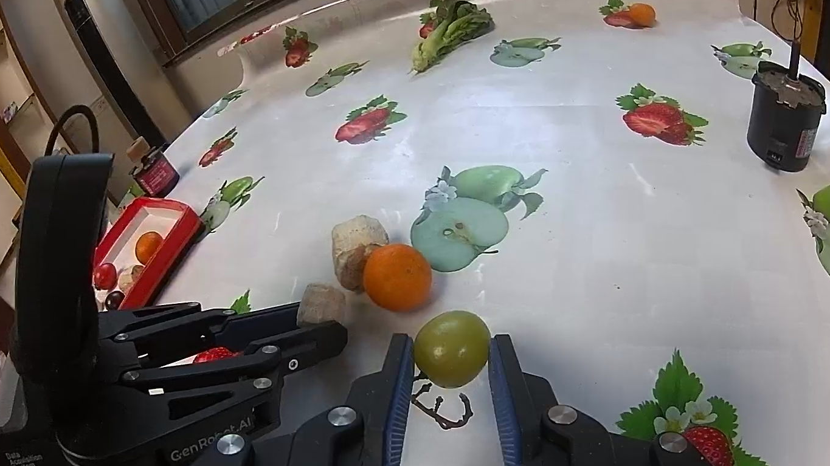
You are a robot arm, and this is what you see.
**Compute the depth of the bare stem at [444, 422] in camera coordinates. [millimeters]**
The depth is 155 millimeters.

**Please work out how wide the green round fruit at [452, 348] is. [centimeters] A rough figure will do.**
3 centimeters, roughly.

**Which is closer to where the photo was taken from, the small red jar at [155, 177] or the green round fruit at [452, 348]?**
The green round fruit, I think.

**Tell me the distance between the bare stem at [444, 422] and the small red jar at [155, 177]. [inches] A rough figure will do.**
My estimate is 20 inches.

